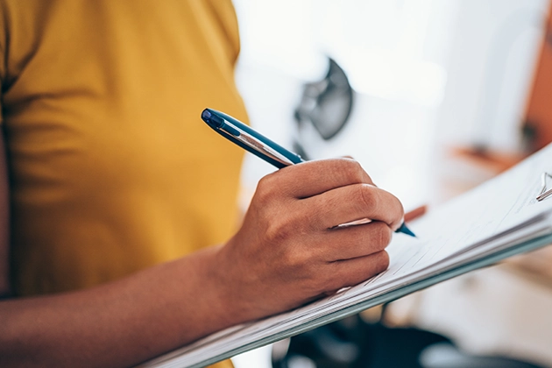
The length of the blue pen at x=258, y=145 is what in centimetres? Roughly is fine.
15 centimeters
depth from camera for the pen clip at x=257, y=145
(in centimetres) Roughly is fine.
32 centimeters
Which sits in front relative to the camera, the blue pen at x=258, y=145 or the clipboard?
the clipboard
